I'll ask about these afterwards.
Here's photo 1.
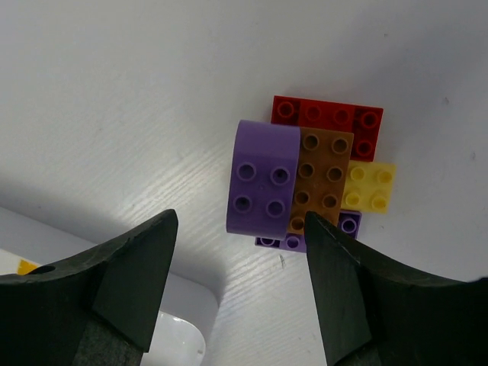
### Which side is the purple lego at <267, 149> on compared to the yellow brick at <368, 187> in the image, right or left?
left

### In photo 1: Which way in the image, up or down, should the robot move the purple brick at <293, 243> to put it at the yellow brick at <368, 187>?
up

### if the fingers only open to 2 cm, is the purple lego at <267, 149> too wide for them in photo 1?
yes

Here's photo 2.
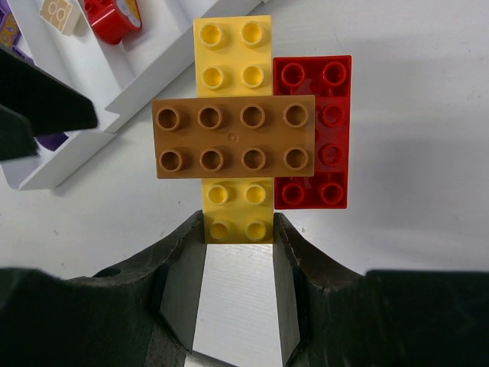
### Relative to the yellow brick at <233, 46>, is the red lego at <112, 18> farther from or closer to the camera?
farther

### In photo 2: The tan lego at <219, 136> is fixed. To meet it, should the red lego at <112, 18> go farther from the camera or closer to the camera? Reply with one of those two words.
closer

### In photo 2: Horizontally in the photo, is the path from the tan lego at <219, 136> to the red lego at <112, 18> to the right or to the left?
left

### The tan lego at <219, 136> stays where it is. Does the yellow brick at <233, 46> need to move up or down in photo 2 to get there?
down

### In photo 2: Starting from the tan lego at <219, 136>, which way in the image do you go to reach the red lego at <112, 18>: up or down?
up

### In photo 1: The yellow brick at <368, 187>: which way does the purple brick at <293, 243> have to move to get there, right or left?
right

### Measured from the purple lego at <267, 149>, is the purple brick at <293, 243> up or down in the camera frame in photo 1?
down

